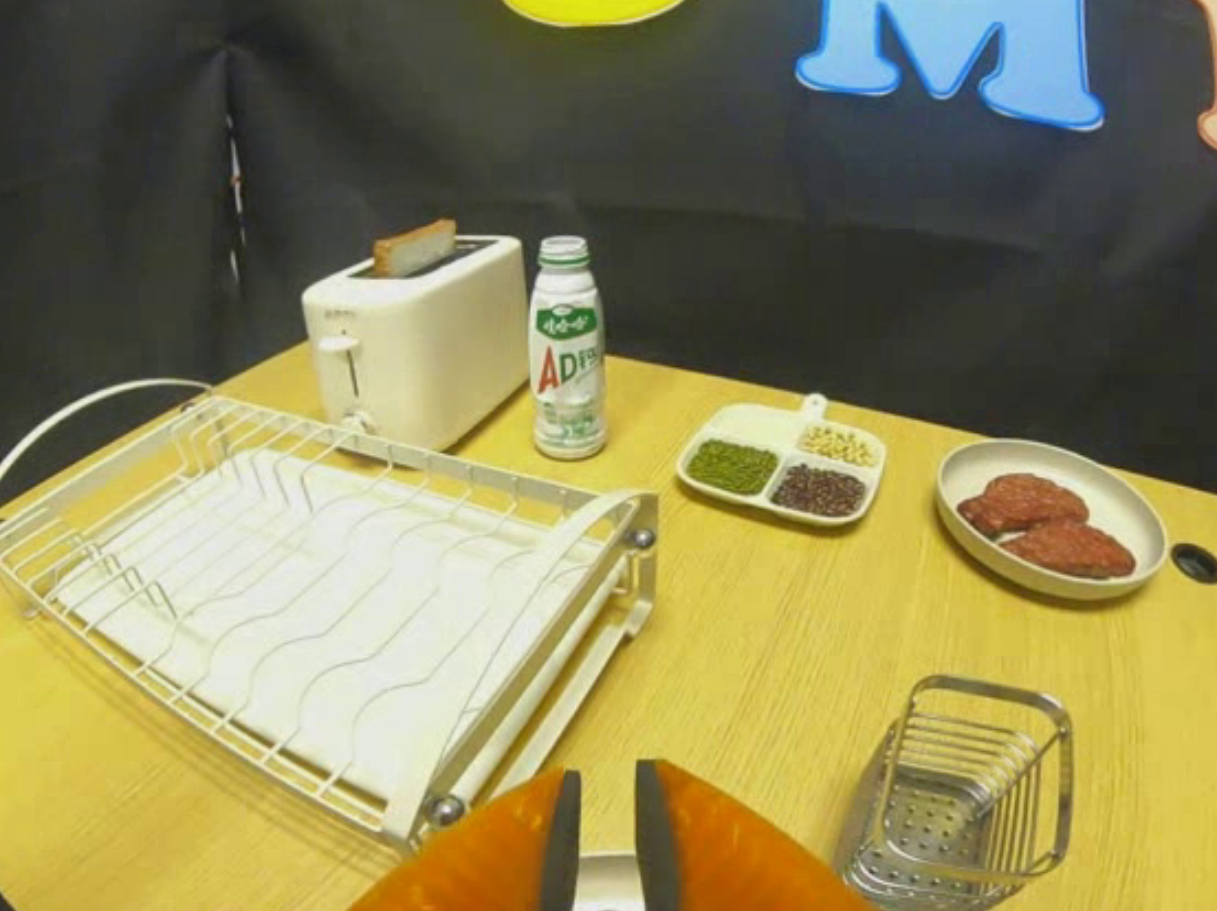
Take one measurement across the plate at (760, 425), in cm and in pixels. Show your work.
Physical size: about 16.1 cm
Edges: (701, 429), (881, 479)
Size in pixels = sqrt((881 - 701)^2 + (479 - 429)^2) = 187 px
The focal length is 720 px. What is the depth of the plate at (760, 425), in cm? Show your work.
Depth = focal length * physical size / size in pixels = 720 * 16.1 / 187 = 62.0 cm
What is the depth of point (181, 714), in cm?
29.1
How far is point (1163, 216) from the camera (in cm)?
56.6
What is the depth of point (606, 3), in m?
0.637
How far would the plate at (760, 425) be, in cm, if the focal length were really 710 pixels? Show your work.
Depth = focal length * physical size / size in pixels = 710 * 16.1 / 187 = 61.1 cm
